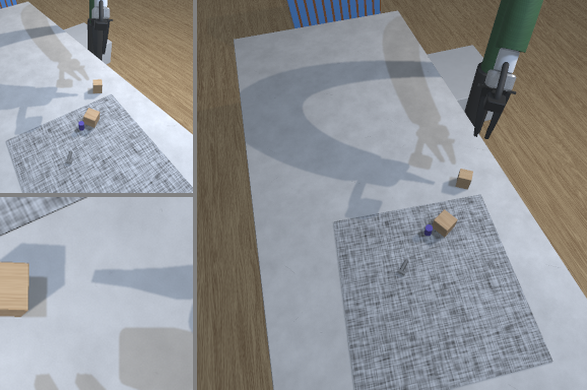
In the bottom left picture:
real distance the point at (135, 388) to the block at (1, 288): 5.3 inches.
point-to-point distance the point at (1, 367)–the point at (75, 383): 2.3 inches.
farther item, the point at (75, 383) vs the block at (1, 288): The point at (75, 383).
the point at (78, 221) depth from viewpoint: 10.2 inches.
nearer the camera, the point at (1, 367) or the point at (123, 246): The point at (1, 367).
camera depth of the point at (135, 388): 9.9 inches.
point-to-point distance the point at (123, 246)–the point at (78, 221): 1.6 inches.
